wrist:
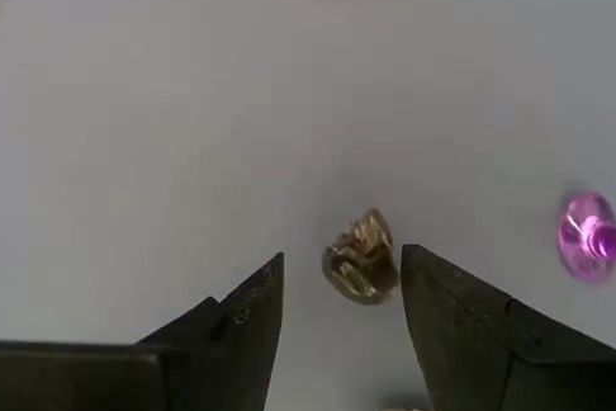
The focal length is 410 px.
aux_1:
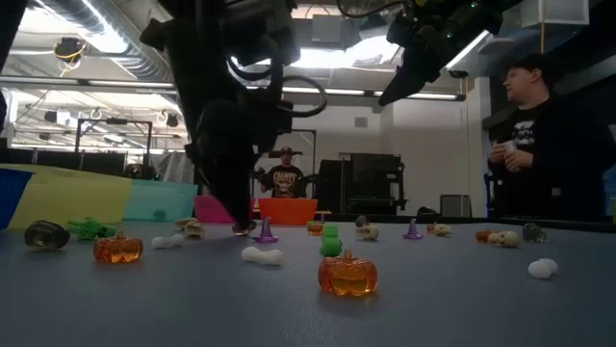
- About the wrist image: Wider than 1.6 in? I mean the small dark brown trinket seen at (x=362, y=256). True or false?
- False
